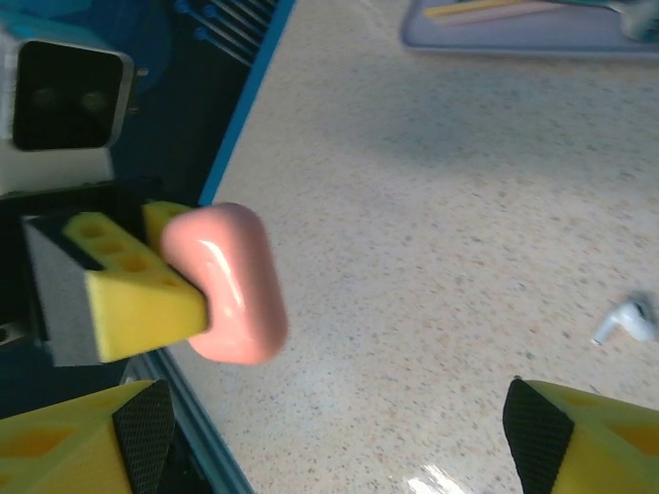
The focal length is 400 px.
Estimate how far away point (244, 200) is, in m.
0.575
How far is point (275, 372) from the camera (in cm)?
43.1
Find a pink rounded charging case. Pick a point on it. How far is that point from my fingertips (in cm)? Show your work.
Where the fingertips would meet: pixel (336, 400), depth ≈ 9.3 cm
Pink rounded charging case: pixel (216, 244), depth ≈ 13.2 cm
Forward = object depth - fingertip depth = 13.2 - 9.3 = 3.9 cm
Right of the fingertips ≈ -3.9 cm
Down from the fingertips ≈ -3.7 cm
Total distance = sqrt(forward^2 + right^2 + down^2) = sqrt(3.9^2 + (-3.9)^2 + (-3.7)^2) = 6.6 cm
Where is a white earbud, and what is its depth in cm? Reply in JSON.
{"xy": [628, 316], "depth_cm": 21.7}
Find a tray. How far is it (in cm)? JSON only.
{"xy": [568, 31], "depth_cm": 29.2}
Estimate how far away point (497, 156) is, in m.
0.312
